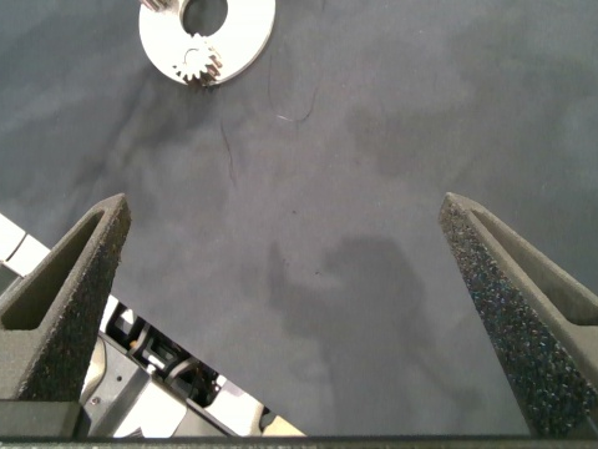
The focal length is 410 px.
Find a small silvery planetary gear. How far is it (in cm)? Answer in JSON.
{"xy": [198, 66], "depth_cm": 37.3}
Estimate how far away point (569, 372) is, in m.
0.072
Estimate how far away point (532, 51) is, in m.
0.318
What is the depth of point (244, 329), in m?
0.377
